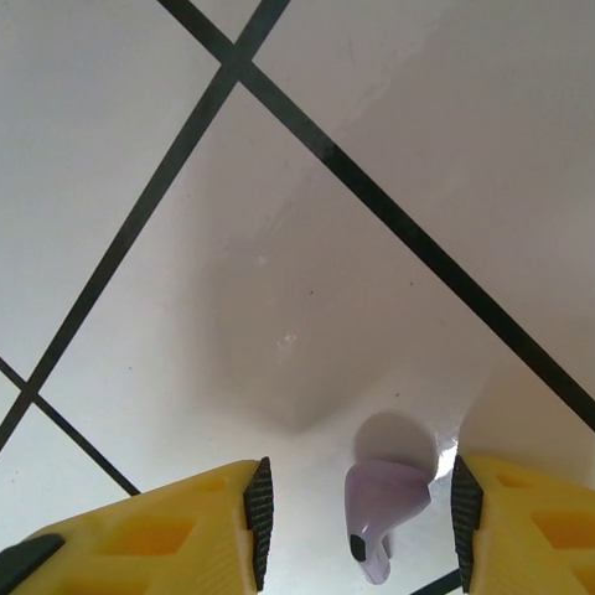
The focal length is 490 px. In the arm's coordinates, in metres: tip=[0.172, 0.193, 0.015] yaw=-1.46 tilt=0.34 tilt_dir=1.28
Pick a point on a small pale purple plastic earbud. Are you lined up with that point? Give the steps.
Small pale purple plastic earbud: at (388, 492)
Where the gripper would land: (369, 466)
Offset right in the picture ≈ 0.005 m
Offset up in the picture ≈ -0.005 m
Picture right, in the arm's axes = (cos(yaw), sin(yaw)) = (cos(-1.46), sin(-1.46)) = (0.111, -0.994)
Picture up, in the arm's axes = (-sin(yaw), cos(yaw)) = (0.994, 0.111)
Move = offset right * picture right + offset up * picture up = 0.005 * (0.111, -0.994) + (-0.005) * (0.994, 0.111) = (-0.004, -0.006) m
New position = tip + move = (0.172, 0.193) + (-0.004, -0.006) = (0.168, 0.187) m
Distance to move = sqrt((-0.004)^2 + (-0.006)^2) = 0.007 m
Lined up (within 0.02 m)? 0.007 < 0.02, so yes
